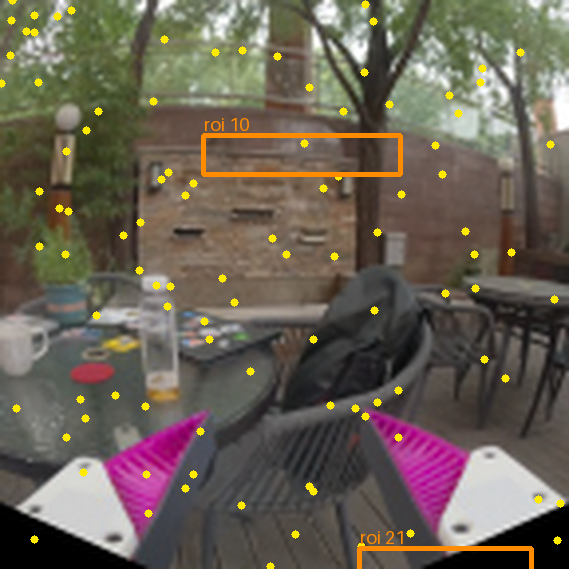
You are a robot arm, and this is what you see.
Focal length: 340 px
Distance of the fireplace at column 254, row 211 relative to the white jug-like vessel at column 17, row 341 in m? Somewhere around 3.36 m.
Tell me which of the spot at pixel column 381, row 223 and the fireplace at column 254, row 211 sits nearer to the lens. Closer: the fireplace at column 254, row 211
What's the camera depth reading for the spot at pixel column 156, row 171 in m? I'd say 3.31 m.
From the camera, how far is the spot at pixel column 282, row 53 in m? Depth: 3.56 m.
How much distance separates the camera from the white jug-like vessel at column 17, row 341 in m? About 0.47 m.
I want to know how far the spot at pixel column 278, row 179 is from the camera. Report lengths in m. Close to 3.74 m.
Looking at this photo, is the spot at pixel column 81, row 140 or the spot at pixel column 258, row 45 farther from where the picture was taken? The farther one is the spot at pixel column 258, row 45.
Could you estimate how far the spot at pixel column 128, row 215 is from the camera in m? It's about 3.21 m away.
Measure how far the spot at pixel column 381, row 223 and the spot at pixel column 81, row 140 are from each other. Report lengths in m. Close to 3.60 m.
